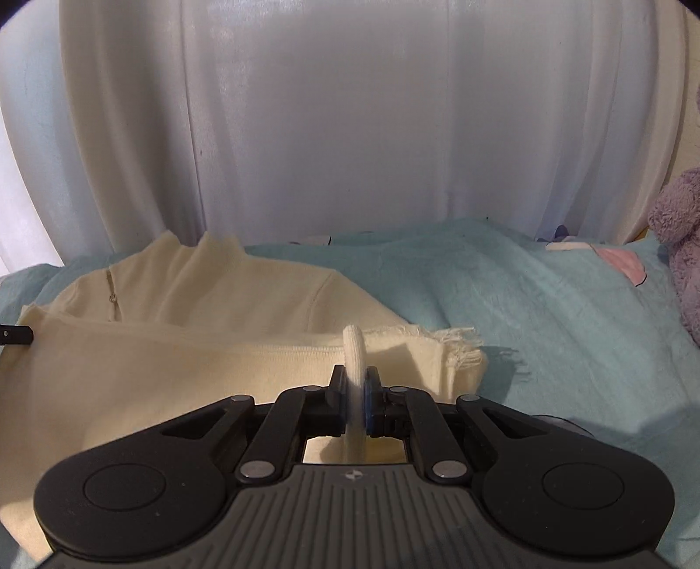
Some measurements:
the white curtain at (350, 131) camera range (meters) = 0.361
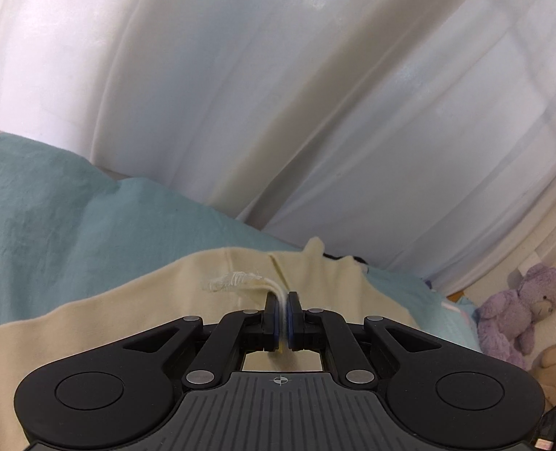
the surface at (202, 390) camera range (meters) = 0.054
